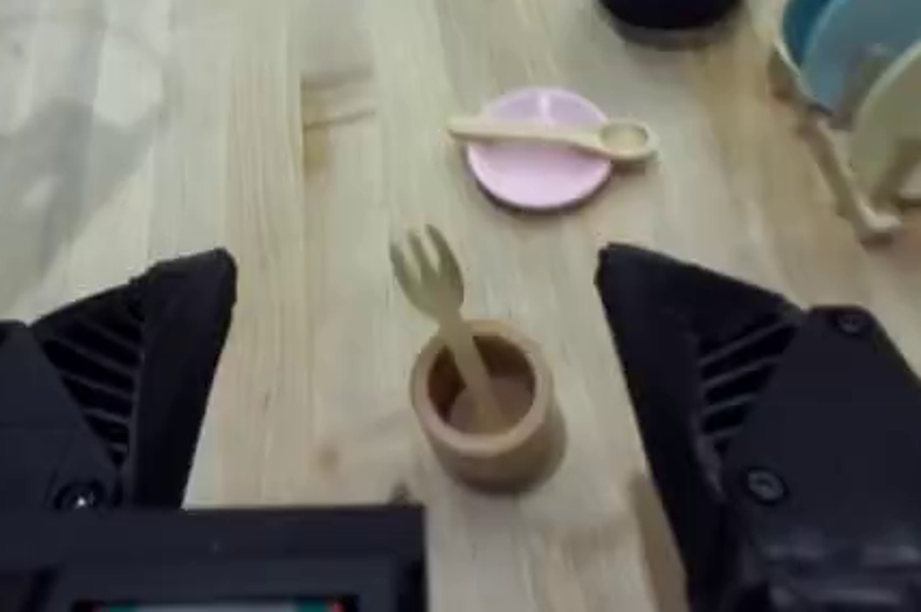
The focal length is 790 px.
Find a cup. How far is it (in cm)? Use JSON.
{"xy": [501, 462], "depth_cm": 31.9}
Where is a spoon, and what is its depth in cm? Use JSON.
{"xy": [622, 141], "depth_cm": 42.0}
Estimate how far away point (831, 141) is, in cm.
40.1
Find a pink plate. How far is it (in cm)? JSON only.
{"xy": [535, 177], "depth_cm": 42.5}
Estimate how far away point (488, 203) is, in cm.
42.9
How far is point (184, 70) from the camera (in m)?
0.513
